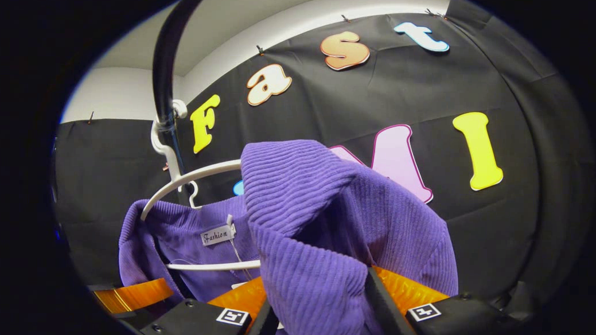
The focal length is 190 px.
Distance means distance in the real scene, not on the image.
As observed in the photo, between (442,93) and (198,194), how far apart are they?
1.19m

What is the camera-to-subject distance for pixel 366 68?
1.784 feet

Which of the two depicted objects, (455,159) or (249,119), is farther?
(249,119)

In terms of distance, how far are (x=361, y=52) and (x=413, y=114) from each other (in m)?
0.36

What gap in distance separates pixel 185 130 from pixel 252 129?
0.58m

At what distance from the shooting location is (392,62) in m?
0.50

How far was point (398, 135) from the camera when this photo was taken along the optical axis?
18.68 inches

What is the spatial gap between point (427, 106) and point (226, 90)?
2.952 feet

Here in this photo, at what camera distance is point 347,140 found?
54.8 cm

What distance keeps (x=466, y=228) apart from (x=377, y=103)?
0.53 metres

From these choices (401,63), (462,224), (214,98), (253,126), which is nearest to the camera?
(462,224)

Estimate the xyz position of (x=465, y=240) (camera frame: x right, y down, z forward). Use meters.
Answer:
(0.508, 0.243, 0.341)

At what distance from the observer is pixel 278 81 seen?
70.2 cm

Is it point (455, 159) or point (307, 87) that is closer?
point (455, 159)

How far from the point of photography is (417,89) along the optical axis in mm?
459

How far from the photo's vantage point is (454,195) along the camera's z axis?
38.2 cm

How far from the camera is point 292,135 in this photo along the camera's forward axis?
64.1 cm

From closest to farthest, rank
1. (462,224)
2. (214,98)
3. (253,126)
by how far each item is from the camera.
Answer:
(462,224)
(253,126)
(214,98)

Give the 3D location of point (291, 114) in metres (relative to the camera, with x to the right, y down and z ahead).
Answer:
(-0.027, -0.221, 0.652)

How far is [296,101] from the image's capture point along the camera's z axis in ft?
2.13

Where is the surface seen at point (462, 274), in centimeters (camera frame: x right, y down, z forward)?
(54.2, 39.8, 31.8)

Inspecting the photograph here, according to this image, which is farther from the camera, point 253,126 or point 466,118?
point 253,126

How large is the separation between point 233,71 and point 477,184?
1209 millimetres
